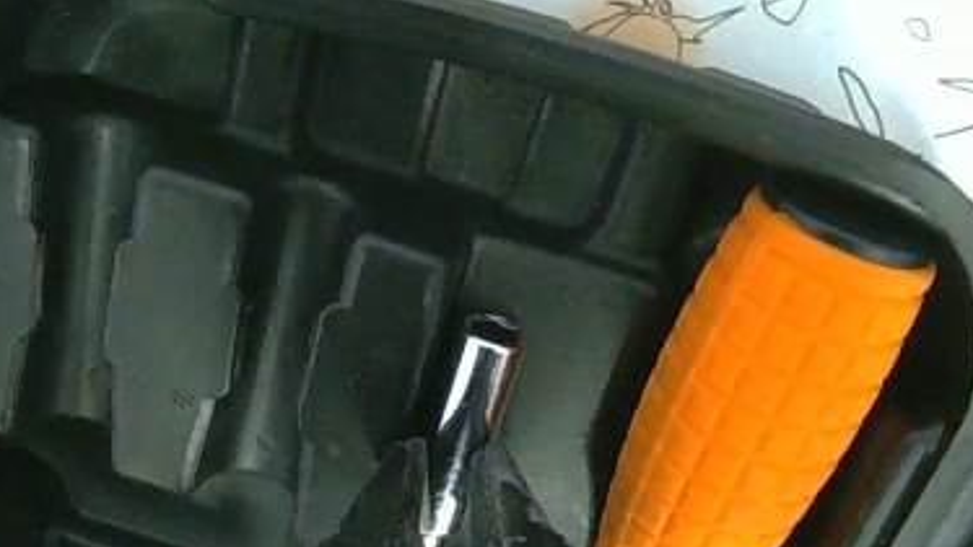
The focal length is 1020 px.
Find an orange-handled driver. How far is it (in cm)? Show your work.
Location: (797, 314)
Opposite edges: (660, 355), (844, 452)
Size in pixels = √((844 − 660)² + (452 − 355)²) = 208 px
True size ≈ 2.5 cm
Depth = focal length × true size / size in pixels = 1020 × 2.5 / 208 = 12.3 cm
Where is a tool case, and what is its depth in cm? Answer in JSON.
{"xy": [203, 195], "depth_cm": 13.5}
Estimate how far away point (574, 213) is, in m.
0.129
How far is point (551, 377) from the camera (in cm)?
13.5
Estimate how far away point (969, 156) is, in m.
0.138
